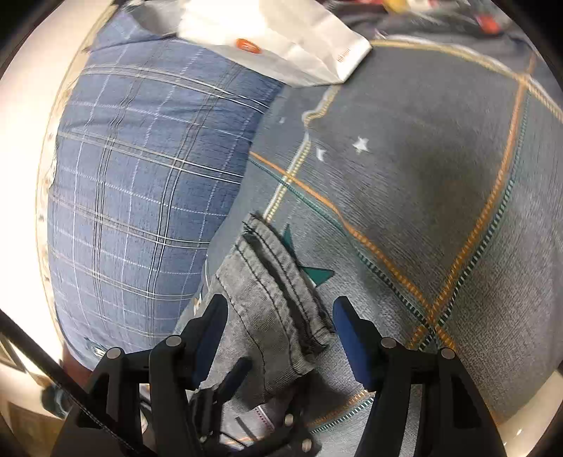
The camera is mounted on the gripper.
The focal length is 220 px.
> Camera distance of the surface at (x=347, y=247)? Give it in m.
0.181 meters
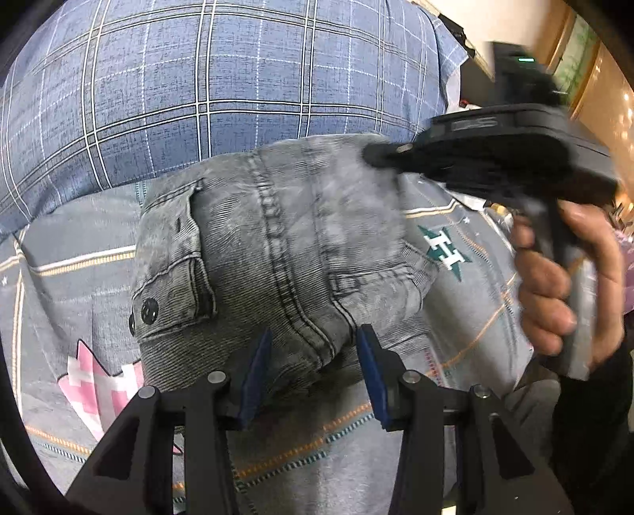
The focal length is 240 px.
> Camera distance of the surface at (x=251, y=142)? Give it in m.
0.323 meters
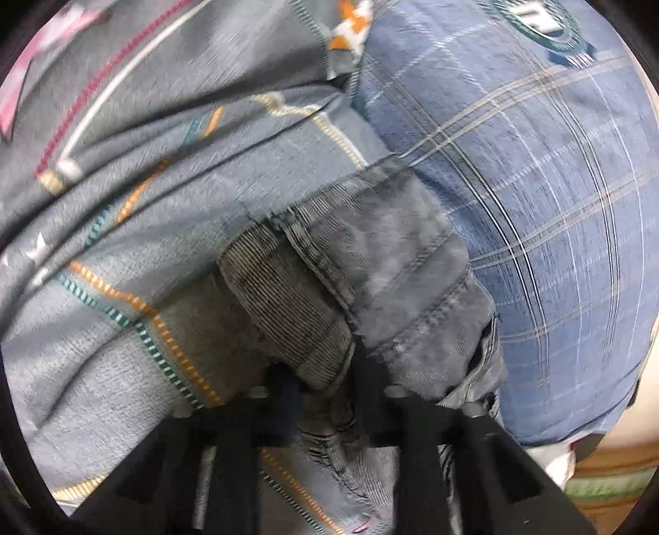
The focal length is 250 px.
> Camera distance of the surface at (x=227, y=379)? Give it in m.
0.113 meters
